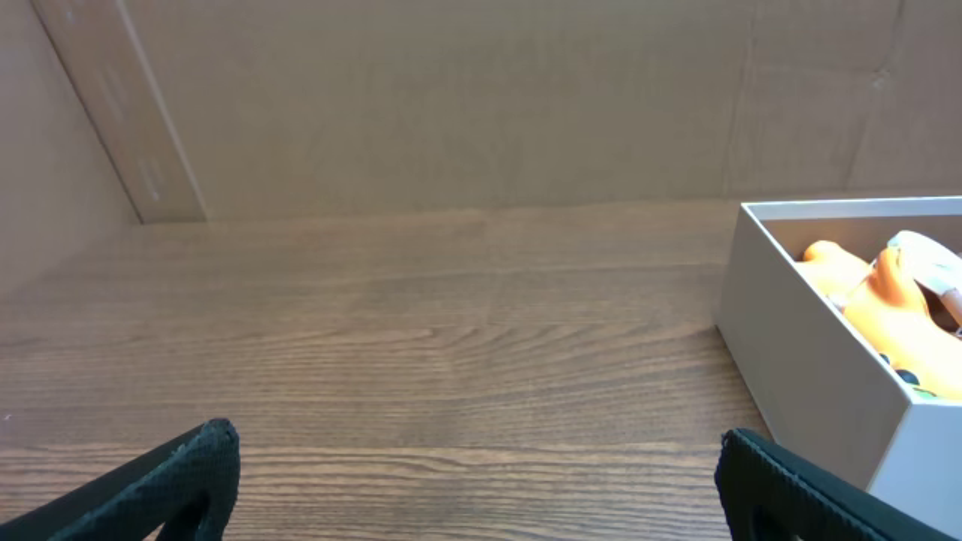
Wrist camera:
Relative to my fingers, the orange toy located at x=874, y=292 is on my right.
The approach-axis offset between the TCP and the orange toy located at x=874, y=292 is 180mm.
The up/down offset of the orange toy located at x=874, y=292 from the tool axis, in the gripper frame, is 63mm down.
